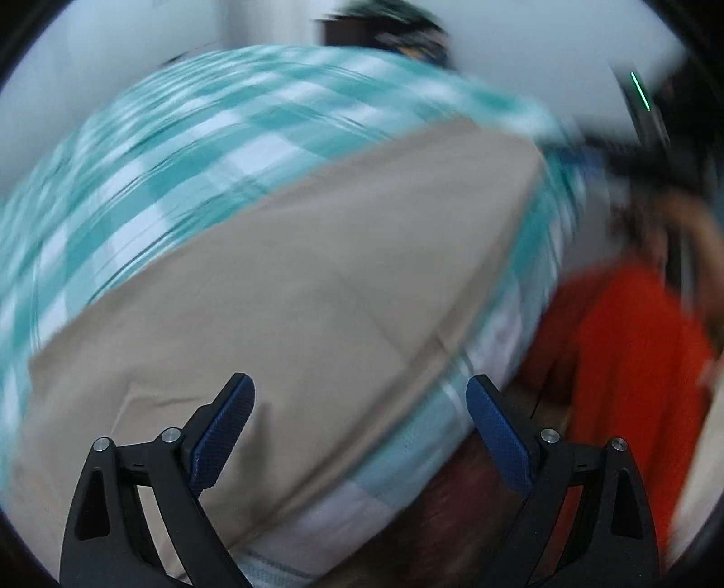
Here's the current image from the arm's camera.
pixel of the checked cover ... (159, 149)
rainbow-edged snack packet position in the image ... no rainbow-edged snack packet in view
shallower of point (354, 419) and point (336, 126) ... point (354, 419)
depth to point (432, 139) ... 30.3 cm
